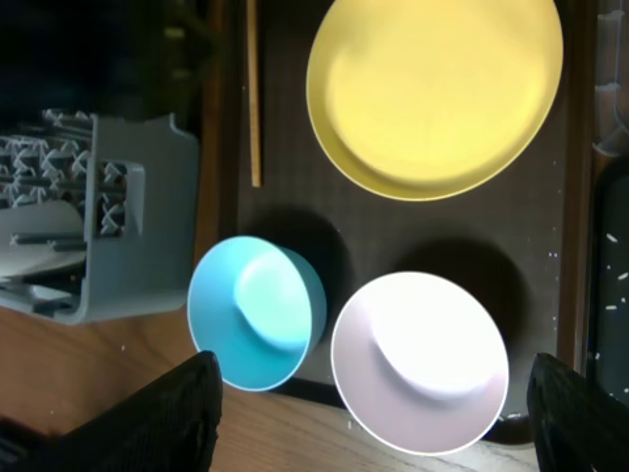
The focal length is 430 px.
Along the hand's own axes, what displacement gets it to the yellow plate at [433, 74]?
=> The TCP reaches the yellow plate at [433, 74] after a tool-frame translation of 46 millimeters right, 48 millimeters up and 266 millimeters forward.
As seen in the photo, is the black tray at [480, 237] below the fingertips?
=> No.
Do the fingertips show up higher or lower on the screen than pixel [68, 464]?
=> The fingertips are higher in the camera image.
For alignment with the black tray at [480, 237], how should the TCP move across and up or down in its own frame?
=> The in-plane displacement from the gripper axis to the black tray at [480, 237] amounts to 78 millimeters right and 58 millimeters down.
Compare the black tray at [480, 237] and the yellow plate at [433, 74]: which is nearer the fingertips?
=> That's the black tray.
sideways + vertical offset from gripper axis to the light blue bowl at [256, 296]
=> It's 103 millimeters left and 137 millimeters down in the gripper's frame.
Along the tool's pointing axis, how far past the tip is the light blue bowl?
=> Looks like 250 millimeters.
